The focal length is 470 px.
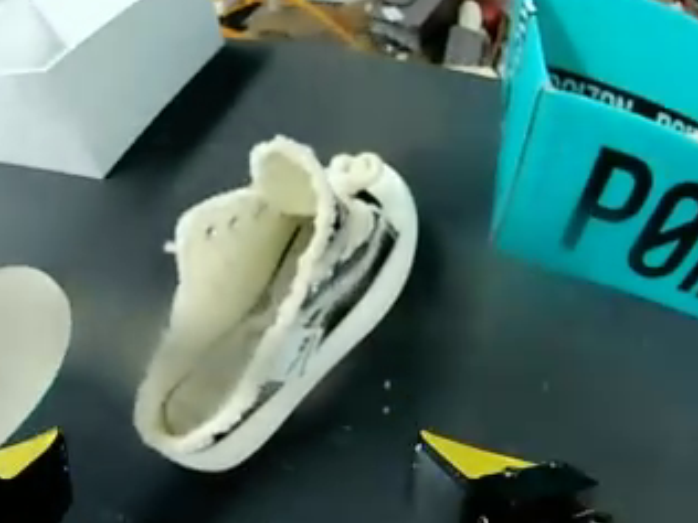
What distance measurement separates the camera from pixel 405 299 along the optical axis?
1.131 feet

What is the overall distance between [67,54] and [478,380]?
43.1cm

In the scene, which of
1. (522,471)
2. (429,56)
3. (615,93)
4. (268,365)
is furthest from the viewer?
(429,56)

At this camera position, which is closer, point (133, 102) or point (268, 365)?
point (268, 365)

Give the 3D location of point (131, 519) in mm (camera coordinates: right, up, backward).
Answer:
(-131, -168, -242)

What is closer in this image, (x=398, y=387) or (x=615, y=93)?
(x=398, y=387)

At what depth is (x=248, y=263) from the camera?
0.941 ft

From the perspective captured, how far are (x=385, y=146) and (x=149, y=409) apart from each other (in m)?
0.323

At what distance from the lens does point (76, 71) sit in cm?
35.1

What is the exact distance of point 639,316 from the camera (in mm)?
335

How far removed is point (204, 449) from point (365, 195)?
20.3cm

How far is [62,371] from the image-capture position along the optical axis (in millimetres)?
302

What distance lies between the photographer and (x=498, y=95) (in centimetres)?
50.5

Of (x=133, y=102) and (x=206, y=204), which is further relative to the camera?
(x=133, y=102)

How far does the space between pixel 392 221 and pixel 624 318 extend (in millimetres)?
210

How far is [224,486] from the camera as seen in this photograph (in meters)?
0.261

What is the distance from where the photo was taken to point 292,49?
0.573m

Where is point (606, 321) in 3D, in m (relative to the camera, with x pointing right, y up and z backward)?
(0.210, -0.044, -0.333)

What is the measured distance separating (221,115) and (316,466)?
0.382 m

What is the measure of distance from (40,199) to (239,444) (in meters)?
0.360

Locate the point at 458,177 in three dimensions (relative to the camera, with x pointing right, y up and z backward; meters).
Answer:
(0.103, 0.077, -0.422)

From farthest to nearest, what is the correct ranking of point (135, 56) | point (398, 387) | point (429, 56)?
1. point (429, 56)
2. point (135, 56)
3. point (398, 387)

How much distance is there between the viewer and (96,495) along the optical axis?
24.9 centimetres
